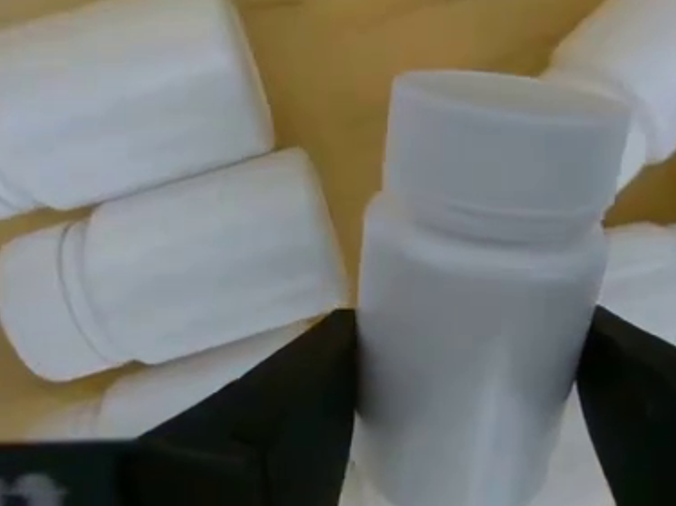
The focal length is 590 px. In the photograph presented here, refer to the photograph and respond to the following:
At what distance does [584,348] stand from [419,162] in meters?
0.043

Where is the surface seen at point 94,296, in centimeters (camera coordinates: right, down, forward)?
(-5.1, 0.9, 13.3)

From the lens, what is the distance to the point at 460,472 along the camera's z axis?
91mm

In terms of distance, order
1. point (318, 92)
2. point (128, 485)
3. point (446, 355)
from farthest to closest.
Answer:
point (318, 92)
point (446, 355)
point (128, 485)

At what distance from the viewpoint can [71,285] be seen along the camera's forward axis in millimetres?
133

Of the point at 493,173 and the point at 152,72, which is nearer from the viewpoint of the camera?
the point at 493,173

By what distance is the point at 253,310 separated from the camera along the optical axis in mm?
135

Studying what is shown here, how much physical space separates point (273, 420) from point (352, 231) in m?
0.104

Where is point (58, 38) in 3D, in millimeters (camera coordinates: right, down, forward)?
(-55, -43, 122)

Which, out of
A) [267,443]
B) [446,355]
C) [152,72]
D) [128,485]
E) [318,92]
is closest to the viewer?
[128,485]

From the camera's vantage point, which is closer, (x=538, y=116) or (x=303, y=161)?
(x=538, y=116)

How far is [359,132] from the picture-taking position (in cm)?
16.0

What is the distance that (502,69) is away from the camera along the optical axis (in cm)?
15.7

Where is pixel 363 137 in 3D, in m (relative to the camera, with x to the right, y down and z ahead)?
(0.007, -0.032, 0.161)

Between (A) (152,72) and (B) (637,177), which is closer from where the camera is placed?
(A) (152,72)

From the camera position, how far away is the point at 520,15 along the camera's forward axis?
15.4 cm

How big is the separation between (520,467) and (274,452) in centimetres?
4.9

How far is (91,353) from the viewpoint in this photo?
0.437ft

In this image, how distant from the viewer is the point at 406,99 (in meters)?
0.078

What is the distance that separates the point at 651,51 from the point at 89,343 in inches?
5.55

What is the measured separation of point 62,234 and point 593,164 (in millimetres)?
113

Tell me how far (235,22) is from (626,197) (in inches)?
4.75

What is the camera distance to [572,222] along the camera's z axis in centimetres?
7.6
